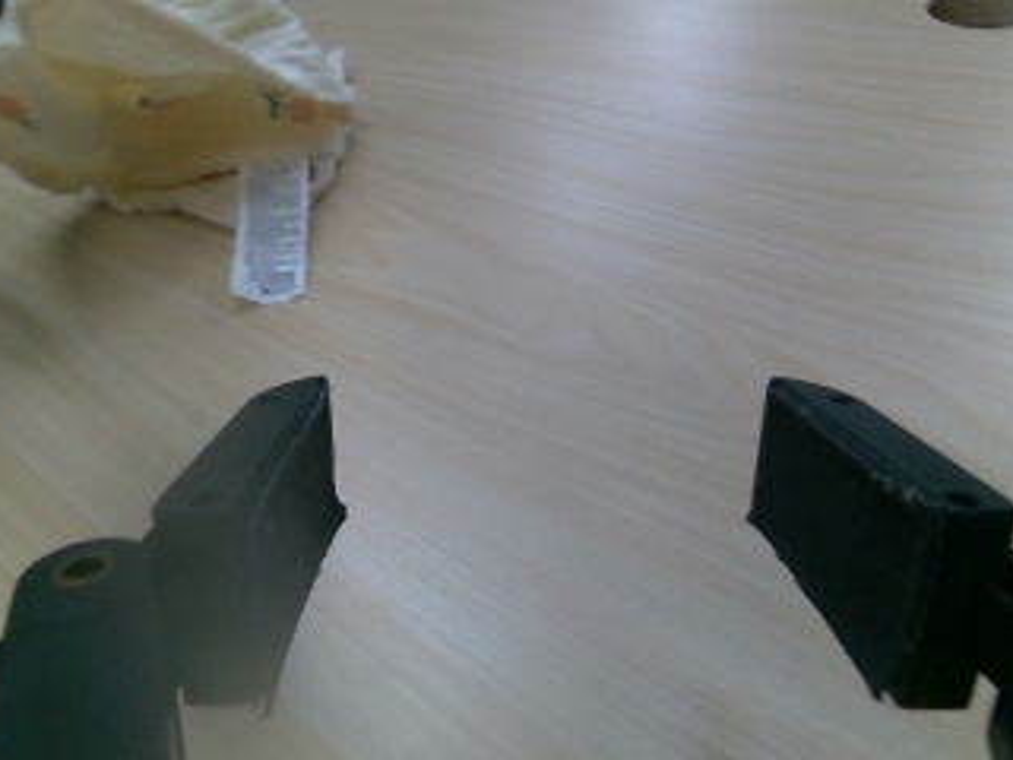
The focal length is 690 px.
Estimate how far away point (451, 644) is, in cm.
15.6
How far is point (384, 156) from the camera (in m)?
0.316
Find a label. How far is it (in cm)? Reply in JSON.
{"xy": [267, 245], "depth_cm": 27.4}
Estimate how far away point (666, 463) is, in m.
0.180
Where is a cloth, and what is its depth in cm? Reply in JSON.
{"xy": [121, 96], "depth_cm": 26.2}
